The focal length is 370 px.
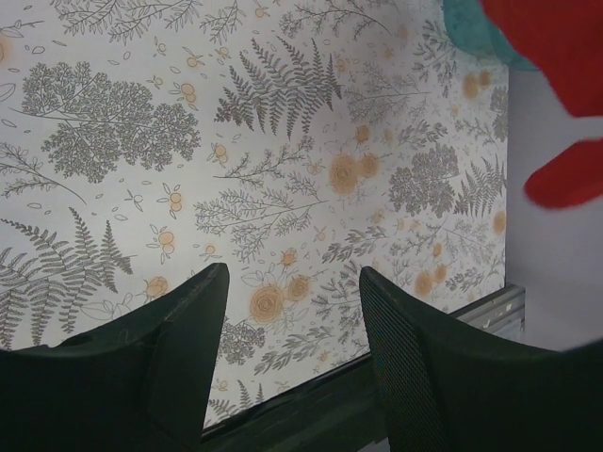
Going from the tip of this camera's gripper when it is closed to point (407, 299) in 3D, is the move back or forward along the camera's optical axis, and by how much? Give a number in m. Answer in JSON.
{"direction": "back", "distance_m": 0.046}

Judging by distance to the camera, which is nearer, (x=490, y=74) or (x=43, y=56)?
(x=43, y=56)

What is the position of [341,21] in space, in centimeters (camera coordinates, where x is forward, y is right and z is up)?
(40.6, 5.3, 23.1)

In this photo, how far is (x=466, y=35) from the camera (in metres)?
0.496

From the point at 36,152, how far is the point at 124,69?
93 millimetres

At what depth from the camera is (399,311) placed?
0.309ft

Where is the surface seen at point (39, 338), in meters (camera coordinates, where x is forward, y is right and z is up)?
(0.280, -0.196, -0.084)

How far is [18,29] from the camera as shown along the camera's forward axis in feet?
0.836

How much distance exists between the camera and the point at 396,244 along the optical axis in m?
0.494

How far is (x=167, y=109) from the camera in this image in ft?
1.033

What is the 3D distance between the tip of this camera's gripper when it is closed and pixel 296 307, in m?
0.273

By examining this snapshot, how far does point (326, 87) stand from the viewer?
40.5 centimetres

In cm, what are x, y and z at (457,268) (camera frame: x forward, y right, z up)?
(58.1, 25.8, -6.2)

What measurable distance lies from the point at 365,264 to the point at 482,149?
29.8 centimetres

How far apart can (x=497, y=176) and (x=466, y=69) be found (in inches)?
7.44

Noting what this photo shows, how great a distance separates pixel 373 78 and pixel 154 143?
0.272 meters

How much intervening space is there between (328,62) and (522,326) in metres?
0.640

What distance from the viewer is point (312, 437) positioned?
437 mm

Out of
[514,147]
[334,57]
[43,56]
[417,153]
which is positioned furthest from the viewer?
[514,147]

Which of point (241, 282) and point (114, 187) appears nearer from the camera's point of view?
point (114, 187)

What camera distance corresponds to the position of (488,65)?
1.874 feet

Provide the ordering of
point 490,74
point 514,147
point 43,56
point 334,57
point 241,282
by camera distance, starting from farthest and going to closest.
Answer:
1. point 514,147
2. point 490,74
3. point 334,57
4. point 241,282
5. point 43,56

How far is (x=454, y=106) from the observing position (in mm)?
533

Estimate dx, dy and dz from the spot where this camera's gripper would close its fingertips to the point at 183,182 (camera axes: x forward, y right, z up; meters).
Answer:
(0.180, -0.097, 0.060)

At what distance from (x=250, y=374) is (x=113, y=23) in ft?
1.130

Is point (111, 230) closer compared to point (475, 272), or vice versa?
point (111, 230)

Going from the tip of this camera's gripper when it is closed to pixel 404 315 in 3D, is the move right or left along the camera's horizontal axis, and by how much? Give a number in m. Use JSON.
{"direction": "right", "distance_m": 0.029}
